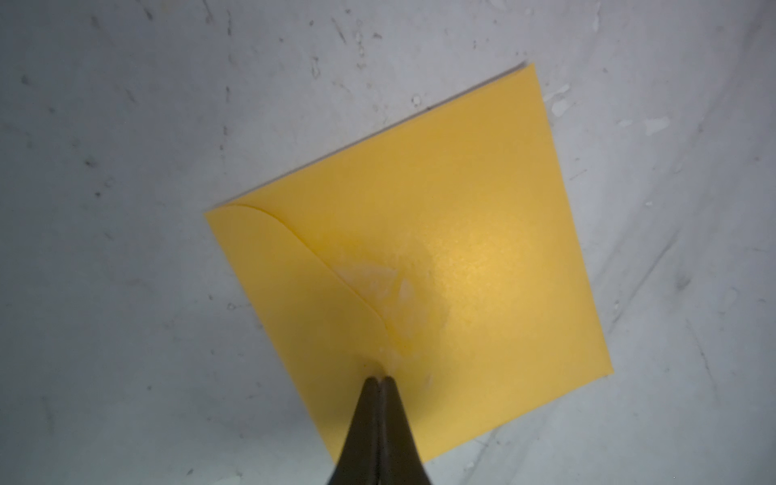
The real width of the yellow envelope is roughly 4 inches.
